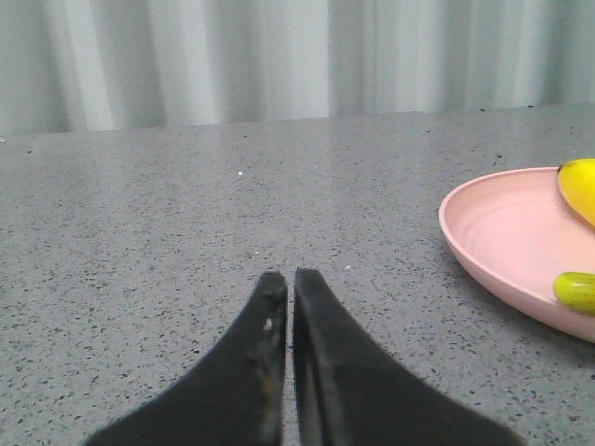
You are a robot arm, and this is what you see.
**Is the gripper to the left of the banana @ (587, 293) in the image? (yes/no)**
Yes

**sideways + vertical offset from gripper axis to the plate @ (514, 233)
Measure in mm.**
The sideways and vertical offset from the gripper's axis to the plate @ (514, 233) is 155 mm right and 77 mm down.

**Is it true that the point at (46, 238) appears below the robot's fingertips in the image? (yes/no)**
No.

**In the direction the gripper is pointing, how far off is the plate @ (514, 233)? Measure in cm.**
The remaining forward travel before the fingers are even with the plate @ (514, 233) is 21.0 cm.

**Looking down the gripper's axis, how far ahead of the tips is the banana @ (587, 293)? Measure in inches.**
Depth-wise, along the approach, the banana @ (587, 293) lies in front of the fingers by 3.2 in.

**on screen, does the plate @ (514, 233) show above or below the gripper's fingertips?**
In the photo, the plate @ (514, 233) is above the gripper's fingertips.

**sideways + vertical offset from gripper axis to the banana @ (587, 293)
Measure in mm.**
The sideways and vertical offset from the gripper's axis to the banana @ (587, 293) is 124 mm right and 42 mm down.

